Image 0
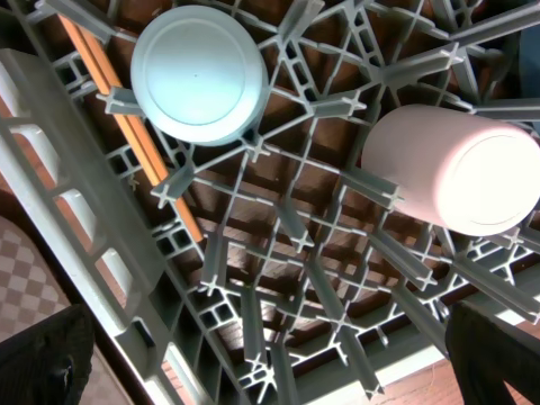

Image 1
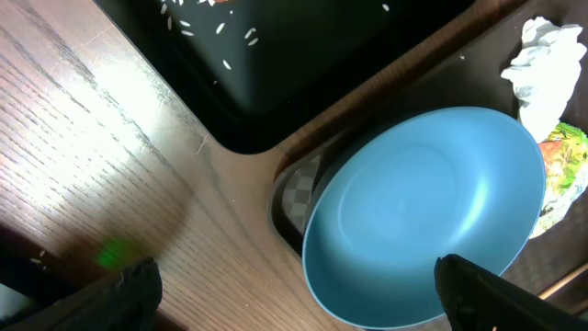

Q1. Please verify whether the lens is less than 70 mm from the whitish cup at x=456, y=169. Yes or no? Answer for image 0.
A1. No

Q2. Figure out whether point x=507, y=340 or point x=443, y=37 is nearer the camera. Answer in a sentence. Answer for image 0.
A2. That would be point x=507, y=340.

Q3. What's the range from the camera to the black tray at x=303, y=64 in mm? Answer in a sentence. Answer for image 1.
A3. It's roughly 204 mm from the lens.

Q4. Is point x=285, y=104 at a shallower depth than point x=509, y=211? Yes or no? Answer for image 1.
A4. Yes

